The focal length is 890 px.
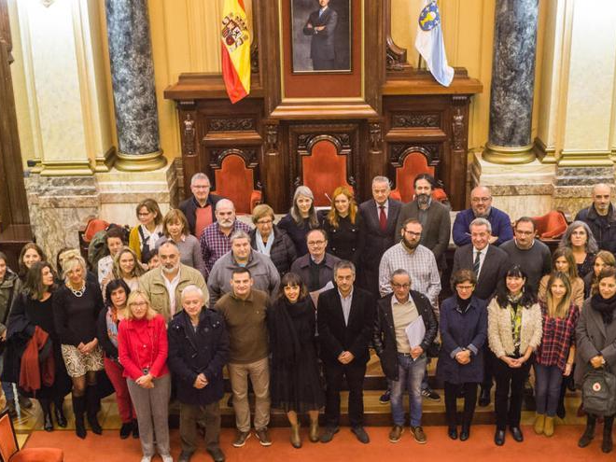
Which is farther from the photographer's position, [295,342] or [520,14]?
[520,14]

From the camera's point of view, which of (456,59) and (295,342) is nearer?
(295,342)

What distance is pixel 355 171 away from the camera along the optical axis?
31.5ft

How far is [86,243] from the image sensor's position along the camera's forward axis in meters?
8.70

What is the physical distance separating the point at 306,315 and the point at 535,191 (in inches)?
150

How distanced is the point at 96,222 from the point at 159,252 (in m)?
2.30

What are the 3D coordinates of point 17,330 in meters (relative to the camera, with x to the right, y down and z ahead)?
(-2.22, 0.76, 6.84)

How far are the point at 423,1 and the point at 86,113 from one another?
368cm

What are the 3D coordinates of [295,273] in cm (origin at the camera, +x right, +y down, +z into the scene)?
(-9, 32, 666)

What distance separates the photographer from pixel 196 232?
7.92 metres

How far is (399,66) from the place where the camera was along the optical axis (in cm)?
936

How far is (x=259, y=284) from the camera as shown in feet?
22.5

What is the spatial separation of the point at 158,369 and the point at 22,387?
52.3 inches

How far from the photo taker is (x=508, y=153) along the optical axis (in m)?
9.40

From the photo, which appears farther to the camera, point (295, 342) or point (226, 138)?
point (226, 138)

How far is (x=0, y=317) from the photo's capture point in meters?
7.14

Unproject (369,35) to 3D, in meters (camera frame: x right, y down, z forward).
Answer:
(0.62, -1.98, 9.01)

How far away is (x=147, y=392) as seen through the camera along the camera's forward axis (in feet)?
21.6

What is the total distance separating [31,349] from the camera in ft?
22.5

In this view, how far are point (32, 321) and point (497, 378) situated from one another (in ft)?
11.7

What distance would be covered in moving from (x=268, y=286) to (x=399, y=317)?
3.43 feet
